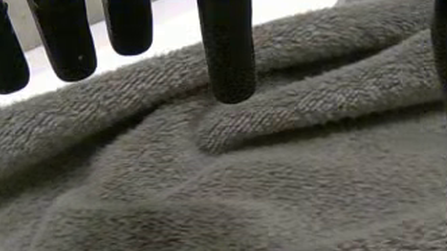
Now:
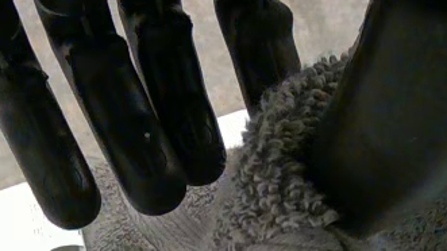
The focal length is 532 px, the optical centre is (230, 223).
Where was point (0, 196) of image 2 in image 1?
out of view
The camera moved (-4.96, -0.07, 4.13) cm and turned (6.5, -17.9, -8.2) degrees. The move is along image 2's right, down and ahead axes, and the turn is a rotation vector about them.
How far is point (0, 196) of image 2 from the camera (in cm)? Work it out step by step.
Match in image 1: out of view, so can't triangulate
Estimated depth ~ 62.2 cm
